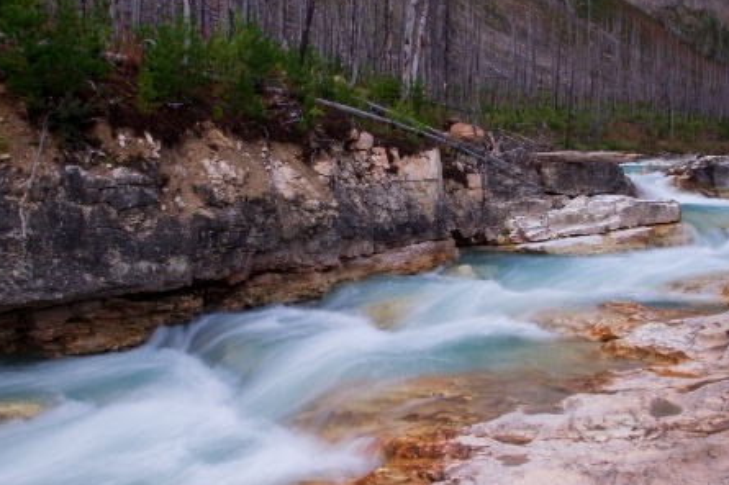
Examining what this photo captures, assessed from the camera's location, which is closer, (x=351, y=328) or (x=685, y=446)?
(x=685, y=446)

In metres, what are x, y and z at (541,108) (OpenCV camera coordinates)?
(11.69, -8.83, 41.26)

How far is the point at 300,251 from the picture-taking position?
9.54m

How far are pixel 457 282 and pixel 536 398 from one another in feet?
15.3

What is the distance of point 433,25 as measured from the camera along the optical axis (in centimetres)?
2590

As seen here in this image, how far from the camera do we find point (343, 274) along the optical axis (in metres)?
10.2

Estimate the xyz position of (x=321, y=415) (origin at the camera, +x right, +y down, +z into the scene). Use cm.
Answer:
(-40, 167, 628)

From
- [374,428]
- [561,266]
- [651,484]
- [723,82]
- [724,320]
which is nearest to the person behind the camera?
[651,484]

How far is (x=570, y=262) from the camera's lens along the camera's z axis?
12.0 metres

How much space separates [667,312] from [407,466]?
5.41 m

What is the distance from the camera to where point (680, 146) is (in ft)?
133

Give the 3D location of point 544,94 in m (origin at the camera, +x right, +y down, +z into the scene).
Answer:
(15.38, -12.66, 53.25)

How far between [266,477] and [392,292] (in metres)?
5.06

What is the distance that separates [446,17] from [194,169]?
59.2 feet

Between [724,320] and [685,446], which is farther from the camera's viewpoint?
[724,320]

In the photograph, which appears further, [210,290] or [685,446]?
[210,290]

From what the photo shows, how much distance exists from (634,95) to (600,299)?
57379mm

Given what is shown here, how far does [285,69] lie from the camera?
9993 millimetres

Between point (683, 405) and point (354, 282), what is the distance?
6.09m

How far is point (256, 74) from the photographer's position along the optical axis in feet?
31.3

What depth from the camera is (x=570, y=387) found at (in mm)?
6175

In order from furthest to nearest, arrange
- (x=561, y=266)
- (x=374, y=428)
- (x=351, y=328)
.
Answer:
(x=561, y=266)
(x=351, y=328)
(x=374, y=428)

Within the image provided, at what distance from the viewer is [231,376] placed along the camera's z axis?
771 centimetres
